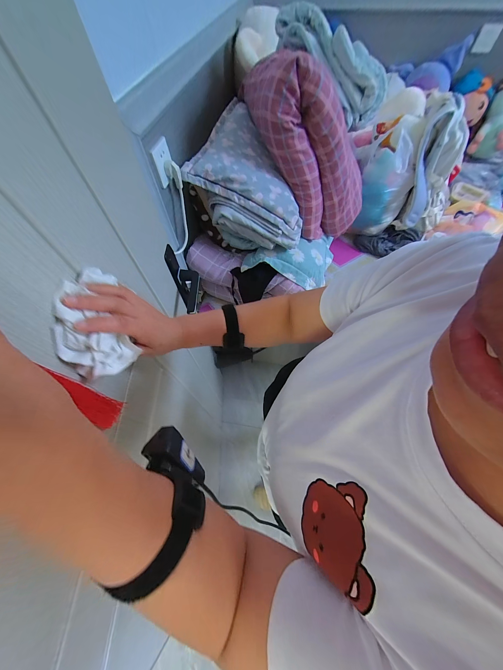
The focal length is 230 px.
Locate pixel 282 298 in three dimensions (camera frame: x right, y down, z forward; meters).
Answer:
(0.053, -0.062, 0.398)

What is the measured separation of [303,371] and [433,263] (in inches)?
7.00

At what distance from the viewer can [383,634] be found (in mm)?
133

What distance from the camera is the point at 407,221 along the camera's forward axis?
3.192 ft

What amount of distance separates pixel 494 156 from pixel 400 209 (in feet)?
2.685

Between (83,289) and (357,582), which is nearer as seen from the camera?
(357,582)

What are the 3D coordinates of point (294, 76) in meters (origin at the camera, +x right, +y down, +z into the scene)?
(0.101, -0.616, 0.560)

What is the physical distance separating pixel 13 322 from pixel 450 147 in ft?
4.368

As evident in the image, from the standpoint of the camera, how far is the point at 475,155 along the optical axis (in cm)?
129.6

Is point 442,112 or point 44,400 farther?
point 442,112

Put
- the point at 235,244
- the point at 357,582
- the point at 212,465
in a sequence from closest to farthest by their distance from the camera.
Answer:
the point at 357,582 < the point at 235,244 < the point at 212,465

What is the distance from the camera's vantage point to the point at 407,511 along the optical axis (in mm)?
150

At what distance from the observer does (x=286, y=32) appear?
2.171ft

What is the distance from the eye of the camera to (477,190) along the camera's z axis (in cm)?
109.5

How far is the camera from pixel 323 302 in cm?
32.4

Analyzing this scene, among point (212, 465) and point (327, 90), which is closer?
point (327, 90)

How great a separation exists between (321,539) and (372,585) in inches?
1.76

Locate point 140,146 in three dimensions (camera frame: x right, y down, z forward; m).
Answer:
(-0.238, -0.407, 0.505)

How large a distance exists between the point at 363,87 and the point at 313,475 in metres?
1.065

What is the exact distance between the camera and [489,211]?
1.006 metres

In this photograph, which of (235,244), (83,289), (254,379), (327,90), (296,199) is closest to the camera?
(83,289)

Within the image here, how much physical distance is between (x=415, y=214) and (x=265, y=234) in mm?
684

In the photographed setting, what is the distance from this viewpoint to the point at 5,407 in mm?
111
